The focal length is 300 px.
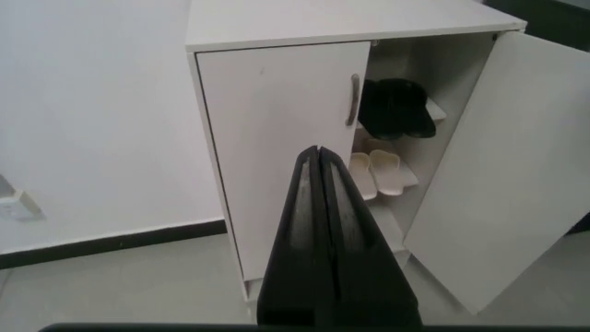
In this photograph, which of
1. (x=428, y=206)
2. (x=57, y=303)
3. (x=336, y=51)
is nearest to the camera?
(x=336, y=51)

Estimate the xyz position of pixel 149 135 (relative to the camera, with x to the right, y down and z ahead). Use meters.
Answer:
(-0.365, -0.089, 0.770)

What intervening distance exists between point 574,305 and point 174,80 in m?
1.366

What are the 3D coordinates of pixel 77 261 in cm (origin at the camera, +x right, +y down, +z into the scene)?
(-70.9, 30.2, 99.1)

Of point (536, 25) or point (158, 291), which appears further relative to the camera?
point (158, 291)

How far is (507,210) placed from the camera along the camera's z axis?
580 millimetres

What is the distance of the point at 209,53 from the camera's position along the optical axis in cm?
38.8

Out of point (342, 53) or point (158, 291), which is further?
point (158, 291)

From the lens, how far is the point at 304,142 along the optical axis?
527 mm

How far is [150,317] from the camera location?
0.850m

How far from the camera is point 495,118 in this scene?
543mm

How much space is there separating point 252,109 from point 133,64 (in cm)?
36.9

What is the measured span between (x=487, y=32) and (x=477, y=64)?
0.055 meters

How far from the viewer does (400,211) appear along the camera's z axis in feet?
3.002

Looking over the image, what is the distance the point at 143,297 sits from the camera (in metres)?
0.921

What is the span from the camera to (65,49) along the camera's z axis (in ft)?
1.988

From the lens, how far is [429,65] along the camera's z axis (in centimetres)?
69.9

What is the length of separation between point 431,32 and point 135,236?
100.8 centimetres

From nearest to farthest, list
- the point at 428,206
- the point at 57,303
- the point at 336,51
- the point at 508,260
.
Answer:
the point at 336,51 < the point at 508,260 < the point at 428,206 < the point at 57,303

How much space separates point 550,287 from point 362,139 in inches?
32.26

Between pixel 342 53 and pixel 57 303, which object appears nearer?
pixel 342 53

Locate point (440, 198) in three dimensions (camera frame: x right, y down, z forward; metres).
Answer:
(0.348, 0.068, 0.712)

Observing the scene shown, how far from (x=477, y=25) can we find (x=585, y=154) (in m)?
0.252
